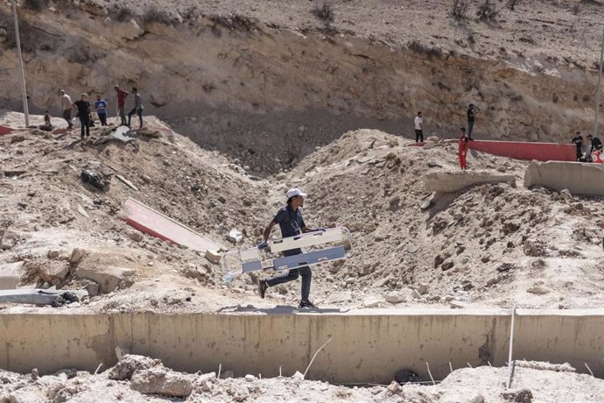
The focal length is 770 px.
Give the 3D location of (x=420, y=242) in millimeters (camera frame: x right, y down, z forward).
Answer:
(2002, 687, 13031)

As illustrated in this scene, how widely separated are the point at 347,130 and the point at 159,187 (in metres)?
7.38

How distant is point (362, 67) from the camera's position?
894 inches

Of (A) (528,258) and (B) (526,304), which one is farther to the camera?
(A) (528,258)

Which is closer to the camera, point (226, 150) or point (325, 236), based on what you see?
point (325, 236)

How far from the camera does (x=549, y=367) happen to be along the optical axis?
23.2 feet

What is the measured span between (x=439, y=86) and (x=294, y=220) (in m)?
16.3

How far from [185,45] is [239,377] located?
1576cm

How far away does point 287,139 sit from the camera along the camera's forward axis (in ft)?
67.1

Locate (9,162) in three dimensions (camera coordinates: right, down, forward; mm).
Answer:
(-5425, -722, 14305)

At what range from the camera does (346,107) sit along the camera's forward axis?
73.0ft

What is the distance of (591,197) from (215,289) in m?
7.43

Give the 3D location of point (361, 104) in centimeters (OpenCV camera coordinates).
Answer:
(174, -281, 2245)

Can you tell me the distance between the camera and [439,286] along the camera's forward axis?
10.6 metres

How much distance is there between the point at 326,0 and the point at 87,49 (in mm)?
8198

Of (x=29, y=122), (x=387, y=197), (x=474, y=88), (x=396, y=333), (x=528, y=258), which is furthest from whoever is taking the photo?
(x=474, y=88)

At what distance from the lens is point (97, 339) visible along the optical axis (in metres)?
7.30

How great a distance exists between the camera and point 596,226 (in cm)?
1114

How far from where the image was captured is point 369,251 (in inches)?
535

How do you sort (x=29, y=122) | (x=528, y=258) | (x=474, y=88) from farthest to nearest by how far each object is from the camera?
(x=474, y=88)
(x=29, y=122)
(x=528, y=258)

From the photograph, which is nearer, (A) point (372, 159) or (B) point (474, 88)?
(A) point (372, 159)

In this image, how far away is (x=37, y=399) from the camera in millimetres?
6402

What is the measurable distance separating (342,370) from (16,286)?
4.25 meters
